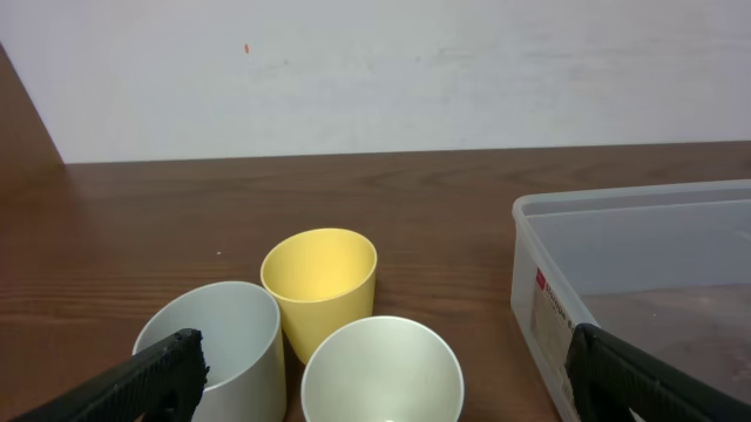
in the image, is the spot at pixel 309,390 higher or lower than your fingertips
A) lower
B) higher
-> A
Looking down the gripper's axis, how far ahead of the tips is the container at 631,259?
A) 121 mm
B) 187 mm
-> B
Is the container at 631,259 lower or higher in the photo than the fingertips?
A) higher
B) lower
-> A
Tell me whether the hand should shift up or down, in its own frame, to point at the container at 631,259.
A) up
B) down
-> B
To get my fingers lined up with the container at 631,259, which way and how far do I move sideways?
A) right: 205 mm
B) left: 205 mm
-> A
